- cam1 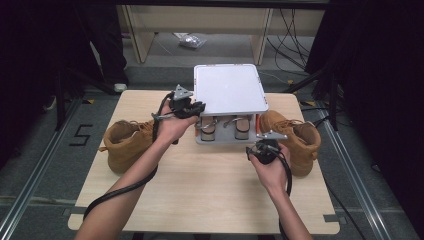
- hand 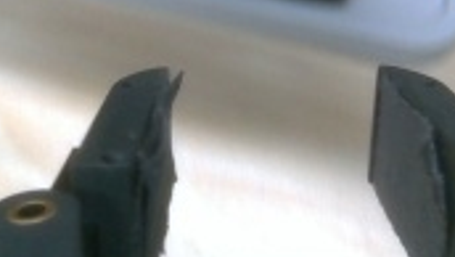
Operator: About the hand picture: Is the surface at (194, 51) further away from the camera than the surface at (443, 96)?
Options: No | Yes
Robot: Yes
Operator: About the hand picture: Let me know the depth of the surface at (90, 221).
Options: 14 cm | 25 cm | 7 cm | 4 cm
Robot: 7 cm
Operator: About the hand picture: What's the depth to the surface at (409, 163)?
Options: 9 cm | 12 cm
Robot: 9 cm
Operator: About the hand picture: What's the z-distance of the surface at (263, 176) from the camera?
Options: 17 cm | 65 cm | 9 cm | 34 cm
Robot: 17 cm
